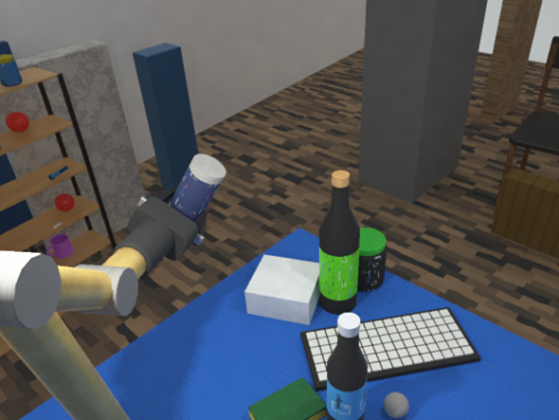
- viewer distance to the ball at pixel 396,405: 77.1 centimeters
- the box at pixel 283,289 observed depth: 97.1 centimeters
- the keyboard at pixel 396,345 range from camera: 89.5 centimeters
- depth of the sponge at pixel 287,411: 78.4 centimeters
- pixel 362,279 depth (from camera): 101.6 centimeters
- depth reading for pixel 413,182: 278.0 centimeters
